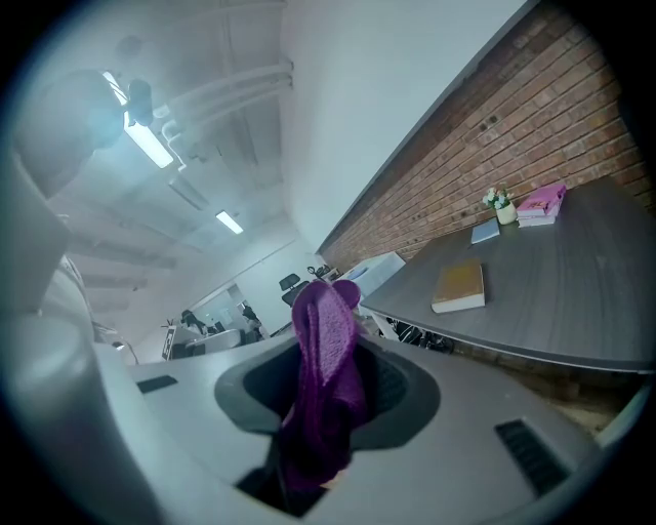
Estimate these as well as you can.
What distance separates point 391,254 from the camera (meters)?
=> Roughly 1.564 meters.
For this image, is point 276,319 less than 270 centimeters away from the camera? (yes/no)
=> No.
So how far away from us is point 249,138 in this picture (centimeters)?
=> Point 249,138 sits about 180.1 centimeters away.
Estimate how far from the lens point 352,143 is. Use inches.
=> Maybe 42.1 inches.
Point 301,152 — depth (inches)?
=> Somewhere near 71.4 inches.
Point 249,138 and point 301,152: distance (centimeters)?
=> Roughly 87.1 centimeters.
